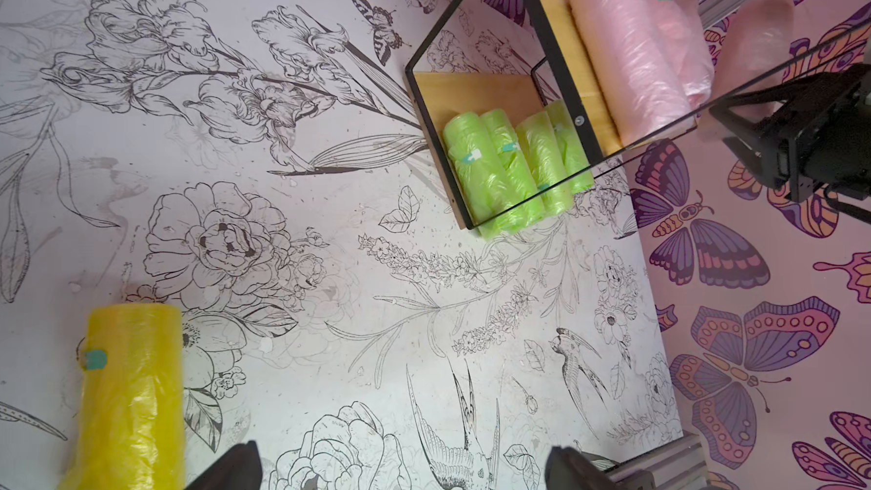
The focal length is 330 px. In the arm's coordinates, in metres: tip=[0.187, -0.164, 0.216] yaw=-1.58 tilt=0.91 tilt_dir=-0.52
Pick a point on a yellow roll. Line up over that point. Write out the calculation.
Yellow roll: pixel (124, 478)
Spot straight below the gripper: (270, 413)
Error right in the picture ≈ -0.081 m
Error up in the picture ≈ -0.025 m
Picture right, in the arm's axes = (cos(yaw), sin(yaw)) = (cos(-1.58), sin(-1.58)) = (-0.009, -1.000)
Picture up, in the arm's axes = (-sin(yaw), cos(yaw)) = (1.000, -0.009)
Move = error right * picture right + error up * picture up = -0.081 * (-0.009, -1.000) + (-0.025) * (1.000, -0.009) = (-0.024, 0.081) m
Goal = tip + move = (0.187, -0.164) + (-0.024, 0.081) = (0.163, -0.083) m
Length of the move = sqrt((-0.024)^2 + 0.081^2) = 0.084 m
Already lined up (within 0.02 m)? 0.084 >= 0.02, so no
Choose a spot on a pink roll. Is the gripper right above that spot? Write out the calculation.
Pink roll: pixel (647, 100)
Spot straight below the gripper: (270, 413)
Error right in the picture ≈ 0.223 m
Error up in the picture ≈ 0.224 m
Picture right, in the arm's axes = (cos(yaw), sin(yaw)) = (cos(-1.58), sin(-1.58)) = (-0.009, -1.000)
Picture up, in the arm's axes = (-sin(yaw), cos(yaw)) = (1.000, -0.009)
Move = error right * picture right + error up * picture up = 0.223 * (-0.009, -1.000) + 0.224 * (1.000, -0.009) = (0.222, -0.225) m
Goal = tip + move = (0.187, -0.164) + (0.222, -0.225) = (0.409, -0.389) m
Length of the move = sqrt(0.222^2 + (-0.225)^2) = 0.316 m
Lined up (within 0.02 m)? 0.316 >= 0.02, so no
